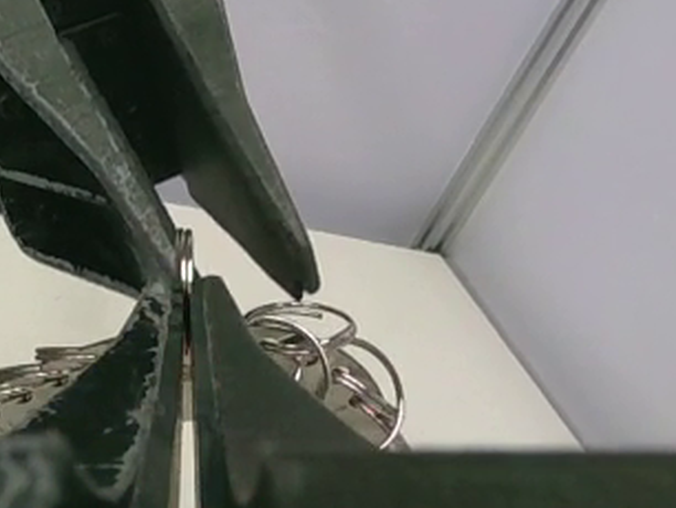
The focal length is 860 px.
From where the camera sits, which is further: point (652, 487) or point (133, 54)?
point (133, 54)

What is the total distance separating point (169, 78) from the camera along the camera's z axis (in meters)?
0.20

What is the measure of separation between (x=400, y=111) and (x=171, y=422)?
2.943 ft

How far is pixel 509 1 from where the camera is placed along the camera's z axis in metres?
0.92

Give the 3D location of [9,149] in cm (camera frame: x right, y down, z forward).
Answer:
(-8.0, -2.6, 20.0)

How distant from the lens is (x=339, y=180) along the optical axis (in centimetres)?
98.9

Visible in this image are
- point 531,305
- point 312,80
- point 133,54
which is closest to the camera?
point 133,54

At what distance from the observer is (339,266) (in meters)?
0.90

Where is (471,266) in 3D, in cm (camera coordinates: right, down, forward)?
(15.0, 1.2, 103.4)

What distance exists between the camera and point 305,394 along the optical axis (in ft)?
0.31

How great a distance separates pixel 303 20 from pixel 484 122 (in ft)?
0.90

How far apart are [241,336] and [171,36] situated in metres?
0.10

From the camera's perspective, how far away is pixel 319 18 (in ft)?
2.79

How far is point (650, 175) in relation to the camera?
856 mm

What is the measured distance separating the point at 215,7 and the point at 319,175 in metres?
0.79

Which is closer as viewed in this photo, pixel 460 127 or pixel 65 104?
pixel 65 104

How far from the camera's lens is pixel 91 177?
193 mm

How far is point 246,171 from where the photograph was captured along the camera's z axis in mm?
178

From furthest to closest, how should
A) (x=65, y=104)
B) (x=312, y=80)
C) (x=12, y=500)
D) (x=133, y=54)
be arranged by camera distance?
(x=312, y=80) → (x=133, y=54) → (x=65, y=104) → (x=12, y=500)

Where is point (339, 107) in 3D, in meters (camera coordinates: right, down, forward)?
(-0.001, -0.158, 0.927)

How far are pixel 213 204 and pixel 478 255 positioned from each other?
844mm

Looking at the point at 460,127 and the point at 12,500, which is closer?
the point at 12,500
